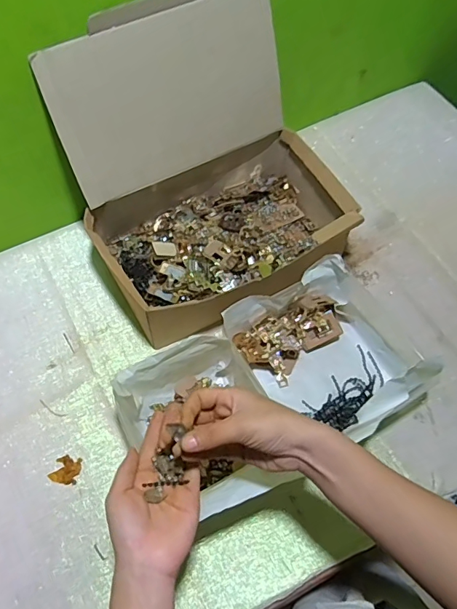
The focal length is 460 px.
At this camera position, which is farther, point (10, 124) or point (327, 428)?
point (10, 124)

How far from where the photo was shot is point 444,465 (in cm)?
56.8

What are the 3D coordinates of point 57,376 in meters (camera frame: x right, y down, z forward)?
(-0.234, 0.099, 0.603)

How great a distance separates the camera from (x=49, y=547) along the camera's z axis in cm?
50.7

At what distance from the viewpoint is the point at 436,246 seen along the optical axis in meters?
0.726

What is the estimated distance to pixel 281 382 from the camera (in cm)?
61.2

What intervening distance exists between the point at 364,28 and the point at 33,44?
50.8 centimetres

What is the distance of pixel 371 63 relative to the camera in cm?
79.6

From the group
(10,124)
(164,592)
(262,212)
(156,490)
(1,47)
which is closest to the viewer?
(164,592)

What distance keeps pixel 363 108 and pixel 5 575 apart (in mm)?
918

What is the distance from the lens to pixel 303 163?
68.3 cm

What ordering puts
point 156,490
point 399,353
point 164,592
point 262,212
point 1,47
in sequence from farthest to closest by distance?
point 262,212 → point 399,353 → point 1,47 → point 156,490 → point 164,592

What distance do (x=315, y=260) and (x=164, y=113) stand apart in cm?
28.2

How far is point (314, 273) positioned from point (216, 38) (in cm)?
32.1

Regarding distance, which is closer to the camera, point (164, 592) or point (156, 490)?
point (164, 592)

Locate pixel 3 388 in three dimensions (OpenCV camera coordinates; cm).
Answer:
(-30.5, 11.4, 59.0)

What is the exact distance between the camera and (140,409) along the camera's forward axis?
0.566 metres

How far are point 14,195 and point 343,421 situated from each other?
542mm

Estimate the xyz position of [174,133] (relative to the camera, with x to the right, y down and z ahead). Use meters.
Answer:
(-0.077, -0.238, 0.640)

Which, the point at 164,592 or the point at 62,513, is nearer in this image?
the point at 164,592

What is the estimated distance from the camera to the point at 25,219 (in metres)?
0.676

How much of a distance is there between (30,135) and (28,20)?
0.133 m

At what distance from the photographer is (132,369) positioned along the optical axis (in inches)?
20.62
